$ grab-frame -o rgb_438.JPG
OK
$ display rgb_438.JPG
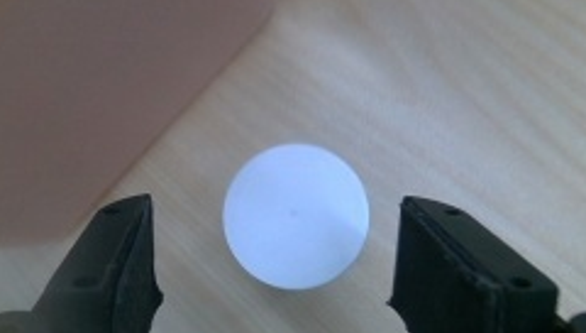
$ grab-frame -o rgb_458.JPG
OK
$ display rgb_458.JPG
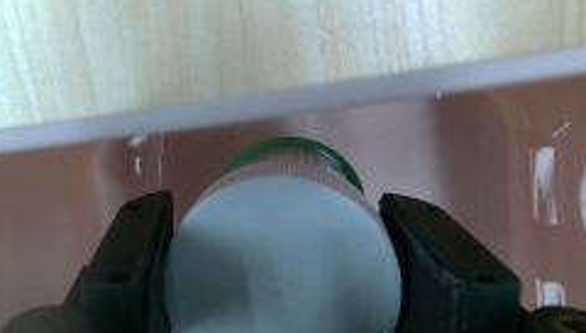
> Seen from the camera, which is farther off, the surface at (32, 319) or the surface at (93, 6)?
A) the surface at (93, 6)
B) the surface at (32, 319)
A
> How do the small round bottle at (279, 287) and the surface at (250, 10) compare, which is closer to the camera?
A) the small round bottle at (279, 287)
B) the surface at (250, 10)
A
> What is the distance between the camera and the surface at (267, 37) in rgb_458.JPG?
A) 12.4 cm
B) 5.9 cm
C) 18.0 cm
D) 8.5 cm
C
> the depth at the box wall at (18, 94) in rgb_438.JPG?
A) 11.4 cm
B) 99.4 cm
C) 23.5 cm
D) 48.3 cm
A
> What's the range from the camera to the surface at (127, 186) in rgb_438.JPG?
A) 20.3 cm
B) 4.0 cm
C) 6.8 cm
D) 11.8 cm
A
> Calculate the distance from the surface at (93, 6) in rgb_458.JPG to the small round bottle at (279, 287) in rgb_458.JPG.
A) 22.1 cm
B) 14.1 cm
B
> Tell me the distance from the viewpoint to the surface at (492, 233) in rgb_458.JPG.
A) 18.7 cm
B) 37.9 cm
A
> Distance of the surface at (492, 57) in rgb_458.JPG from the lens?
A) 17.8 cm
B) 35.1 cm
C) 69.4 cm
A
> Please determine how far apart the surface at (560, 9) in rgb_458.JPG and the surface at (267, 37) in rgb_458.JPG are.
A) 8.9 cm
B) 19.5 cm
A
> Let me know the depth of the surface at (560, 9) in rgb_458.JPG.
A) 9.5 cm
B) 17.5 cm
B
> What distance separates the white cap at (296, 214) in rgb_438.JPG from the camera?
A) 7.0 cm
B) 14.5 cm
B
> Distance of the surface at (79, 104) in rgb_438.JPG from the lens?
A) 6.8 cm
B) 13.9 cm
B
